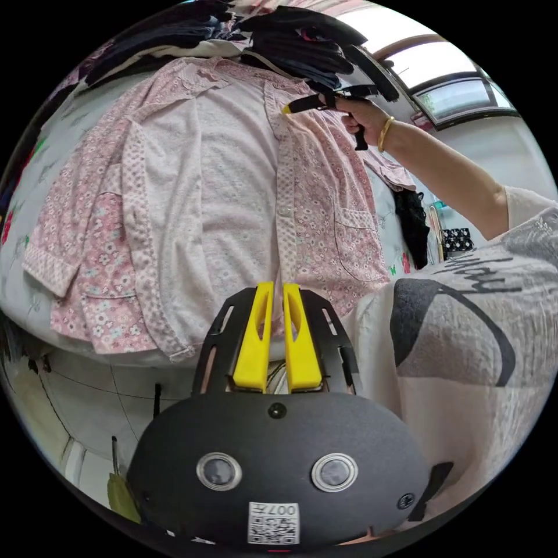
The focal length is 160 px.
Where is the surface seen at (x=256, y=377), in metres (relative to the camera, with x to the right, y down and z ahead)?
(-0.011, 0.038, 0.062)

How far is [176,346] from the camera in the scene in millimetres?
137

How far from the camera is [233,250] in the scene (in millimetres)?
171

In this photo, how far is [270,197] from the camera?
193 millimetres

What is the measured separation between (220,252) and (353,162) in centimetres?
34.3

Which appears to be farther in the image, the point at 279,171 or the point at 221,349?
the point at 279,171

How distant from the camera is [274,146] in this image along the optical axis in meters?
0.20

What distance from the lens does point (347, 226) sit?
0.828 feet

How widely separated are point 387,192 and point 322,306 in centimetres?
49.2

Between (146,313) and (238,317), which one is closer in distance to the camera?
(238,317)

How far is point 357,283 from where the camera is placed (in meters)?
0.25

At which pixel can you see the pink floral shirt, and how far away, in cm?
(232, 192), 17.1 cm

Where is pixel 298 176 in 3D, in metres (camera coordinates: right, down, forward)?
(0.024, -0.160, 0.211)

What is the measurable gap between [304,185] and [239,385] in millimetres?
250

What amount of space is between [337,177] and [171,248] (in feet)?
0.94

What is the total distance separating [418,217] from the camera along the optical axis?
355 mm

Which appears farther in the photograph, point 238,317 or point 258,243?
point 258,243

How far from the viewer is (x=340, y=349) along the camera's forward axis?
0.245ft

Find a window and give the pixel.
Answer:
(459, 96)
